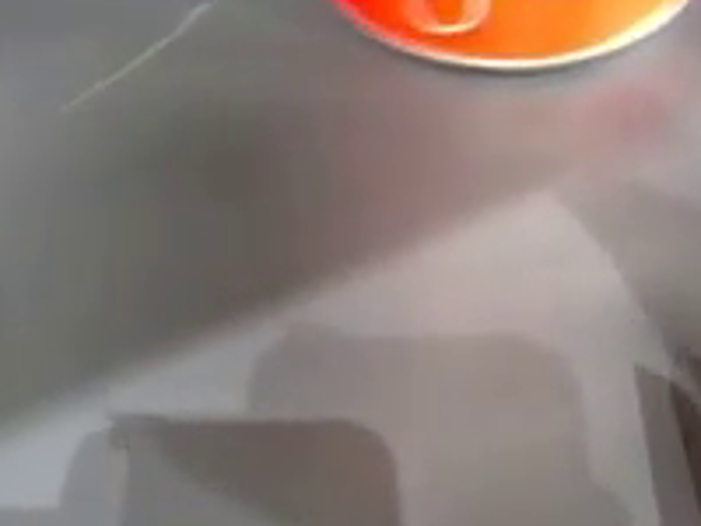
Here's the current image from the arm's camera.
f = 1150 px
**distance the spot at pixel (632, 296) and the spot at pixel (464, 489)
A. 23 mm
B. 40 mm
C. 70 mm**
B

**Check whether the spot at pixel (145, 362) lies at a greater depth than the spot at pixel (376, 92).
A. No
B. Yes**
A

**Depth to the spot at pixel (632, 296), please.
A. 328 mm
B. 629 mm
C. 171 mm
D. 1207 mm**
C

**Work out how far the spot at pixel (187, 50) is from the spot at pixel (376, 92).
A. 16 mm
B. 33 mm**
B

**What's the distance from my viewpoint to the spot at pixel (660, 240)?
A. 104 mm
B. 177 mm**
B

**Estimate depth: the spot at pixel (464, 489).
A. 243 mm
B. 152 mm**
B

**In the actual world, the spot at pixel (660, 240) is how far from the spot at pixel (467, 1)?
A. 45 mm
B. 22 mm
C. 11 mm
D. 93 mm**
A

